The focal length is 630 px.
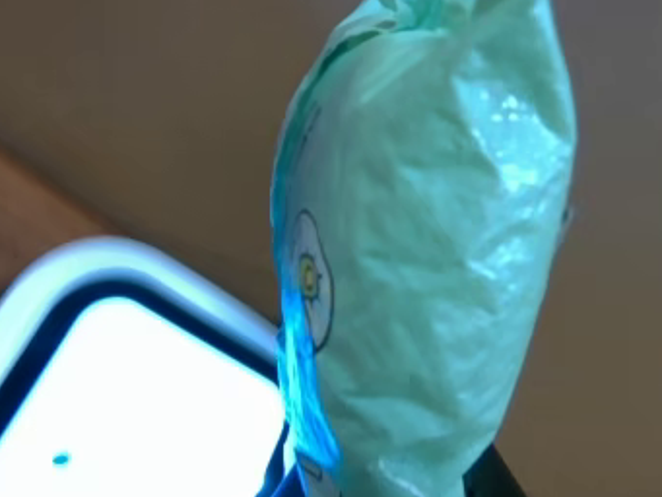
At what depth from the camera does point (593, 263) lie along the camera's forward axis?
22.9cm

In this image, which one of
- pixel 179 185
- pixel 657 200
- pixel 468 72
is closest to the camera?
pixel 468 72

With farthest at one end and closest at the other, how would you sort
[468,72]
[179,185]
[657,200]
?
[179,185] → [657,200] → [468,72]

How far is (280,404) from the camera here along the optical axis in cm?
16.5

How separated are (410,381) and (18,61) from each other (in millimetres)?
191

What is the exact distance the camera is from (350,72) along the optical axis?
0.071 metres

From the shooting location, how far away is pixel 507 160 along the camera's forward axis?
61 mm

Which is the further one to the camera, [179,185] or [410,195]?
[179,185]

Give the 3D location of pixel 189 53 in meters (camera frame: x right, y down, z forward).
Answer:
(-0.042, -0.059, 0.192)

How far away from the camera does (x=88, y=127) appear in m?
0.222

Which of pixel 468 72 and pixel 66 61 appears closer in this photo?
pixel 468 72

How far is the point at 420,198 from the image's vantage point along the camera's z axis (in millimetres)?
62

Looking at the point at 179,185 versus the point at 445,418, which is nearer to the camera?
the point at 445,418

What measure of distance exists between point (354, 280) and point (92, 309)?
9.2 cm

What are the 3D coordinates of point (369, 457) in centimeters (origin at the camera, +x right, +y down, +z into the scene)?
(0.4, 2.1, 6.5)

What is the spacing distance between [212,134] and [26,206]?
0.232 ft

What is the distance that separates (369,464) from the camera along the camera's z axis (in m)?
0.065

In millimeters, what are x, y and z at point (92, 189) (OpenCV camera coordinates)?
(-87, -22, 244)

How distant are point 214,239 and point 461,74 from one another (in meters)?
0.203

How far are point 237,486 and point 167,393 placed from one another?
3.0cm

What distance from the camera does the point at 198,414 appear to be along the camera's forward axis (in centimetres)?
15.5

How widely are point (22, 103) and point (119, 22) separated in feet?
0.177

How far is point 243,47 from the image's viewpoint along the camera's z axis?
187 millimetres
